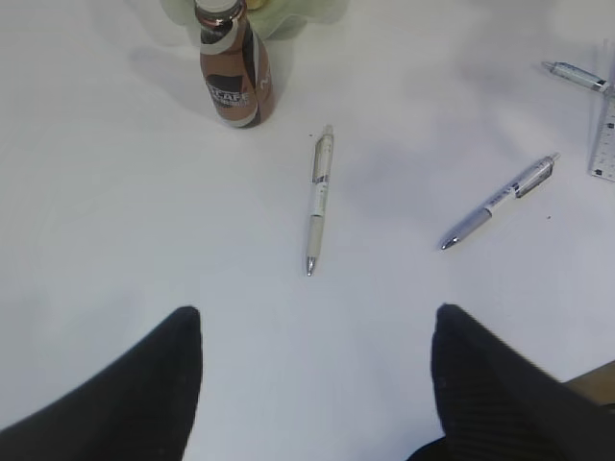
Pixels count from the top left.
**Question:** Find the distance between the spot at [271, 386] and the camera. Roughly is fine.
**Answer:** The estimated depth of the spot at [271, 386] from the camera is 387 millimetres.

**Question:** How far off is the spot at [613, 382] from the spot at [594, 71]? Roughly is fine.
**Answer:** A straight line from the spot at [594, 71] to the spot at [613, 382] would be 298 millimetres long.

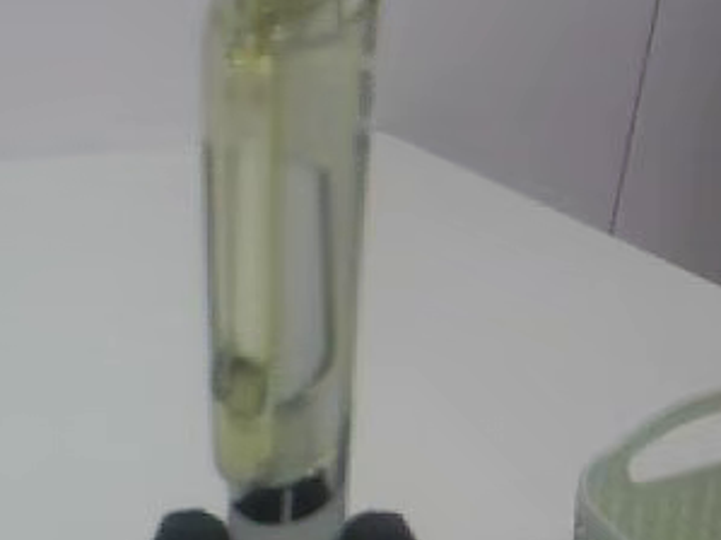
**Question:** Find the distance between the spot at [572, 232] and the camera. Roughly is fine.
**Answer:** The estimated depth of the spot at [572, 232] from the camera is 810 millimetres.

**Question:** How far off is the spot at [292, 201] from the spot at [312, 452]? Roughly is fine.
**Answer:** A straight line from the spot at [312, 452] to the spot at [292, 201] would be 23 millimetres long.

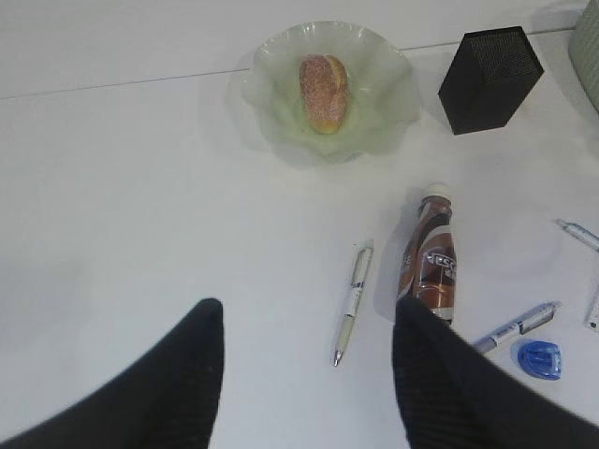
**Question:** Find the distance between the spot at [541, 61] and the camera. Roughly is fine.
**Answer:** The estimated depth of the spot at [541, 61] from the camera is 666 millimetres.

**Question:** How far off is the spot at [65, 376] from the spot at [541, 61]? Roughly is fine.
**Answer:** A straight line from the spot at [541, 61] to the spot at [65, 376] would be 728 millimetres long.

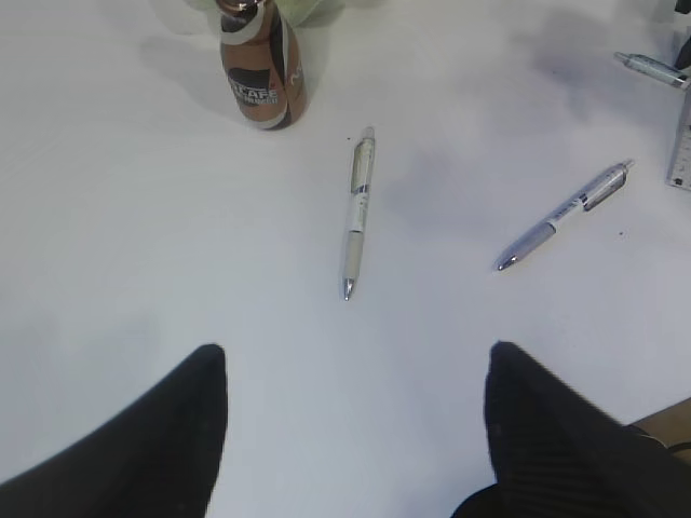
**Question:** Find the distance between the spot at [124, 481] and the camera. Roughly is fine.
**Answer:** The estimated depth of the spot at [124, 481] from the camera is 70 millimetres.

**Question:** How far off is the spot at [378, 216] from the spot at [124, 481]? Roughly is fine.
**Answer:** A straight line from the spot at [124, 481] to the spot at [378, 216] would be 366 millimetres long.

